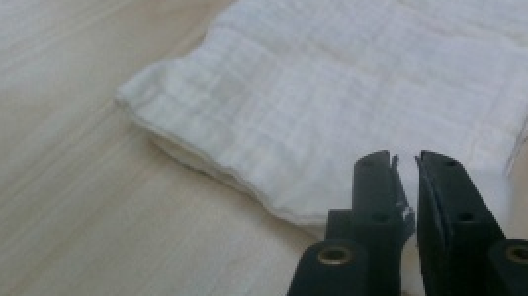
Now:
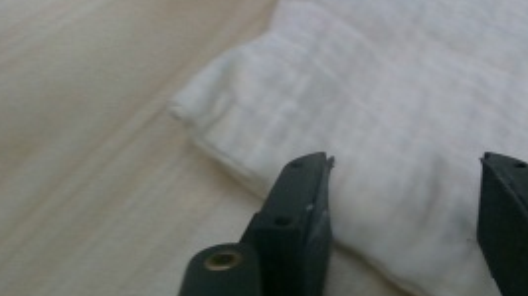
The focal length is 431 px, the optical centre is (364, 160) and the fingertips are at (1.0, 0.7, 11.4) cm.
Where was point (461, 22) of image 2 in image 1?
[347, 41]
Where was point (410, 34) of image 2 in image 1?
[304, 48]
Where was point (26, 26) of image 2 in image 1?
[45, 33]
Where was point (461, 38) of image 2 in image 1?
[345, 52]
